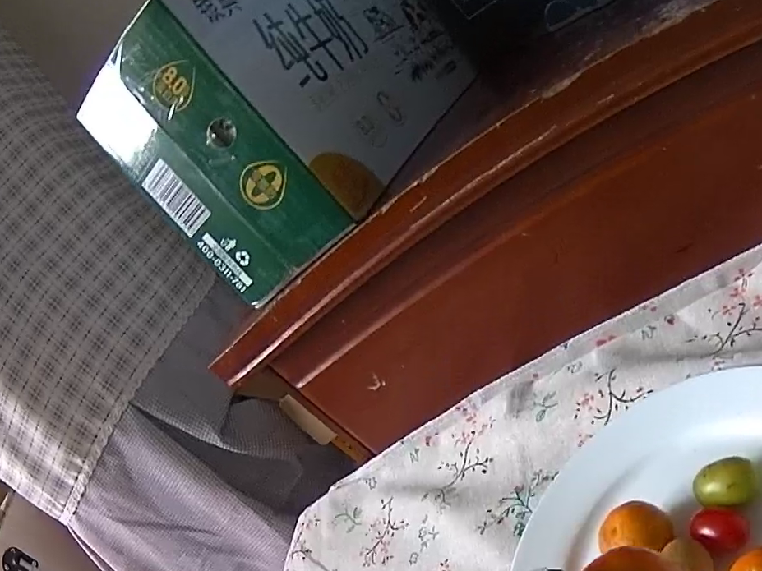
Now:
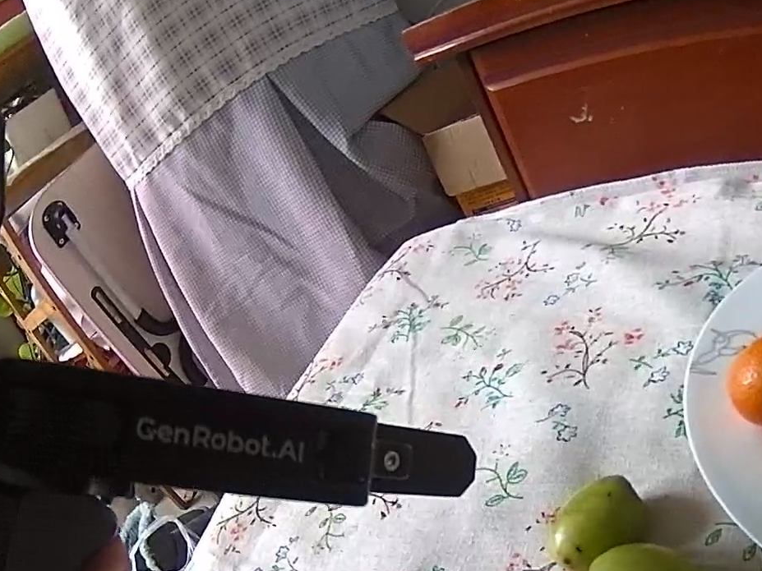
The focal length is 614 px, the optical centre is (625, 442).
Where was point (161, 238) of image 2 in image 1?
[108, 559]
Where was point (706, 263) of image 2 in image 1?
[510, 492]
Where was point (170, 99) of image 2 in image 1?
[63, 450]
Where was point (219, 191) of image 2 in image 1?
[136, 509]
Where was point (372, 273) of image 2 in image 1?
[290, 534]
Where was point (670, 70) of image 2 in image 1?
[422, 322]
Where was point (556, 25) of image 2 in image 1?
[317, 323]
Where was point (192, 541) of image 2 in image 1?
out of view
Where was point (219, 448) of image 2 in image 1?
moved
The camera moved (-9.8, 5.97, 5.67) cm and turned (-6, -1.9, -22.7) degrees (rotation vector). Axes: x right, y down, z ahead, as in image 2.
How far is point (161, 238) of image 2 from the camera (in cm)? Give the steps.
Same point in image 1: (108, 559)
Lens distortion: too large to triangulate
Estimated depth ≈ 49.5 cm
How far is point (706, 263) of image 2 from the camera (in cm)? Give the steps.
Same point in image 1: (510, 492)
Lens distortion: small
Without the rotation = (510, 492) rotated by (6, 1.9, 22.7) degrees = (533, 385)
Shift in x = 533 - 706 = -173 px
Pixels from centre = 533 - 625 = -92 px
Depth = (focal length * move right - pixels from centre * move ahead) / shift = (614 * (-9.8) - (-92) * 5.67) / (-173) = (-6017.2 - (-521.64)) / (-173) = -5495.56 / (-173) = 31.8 cm
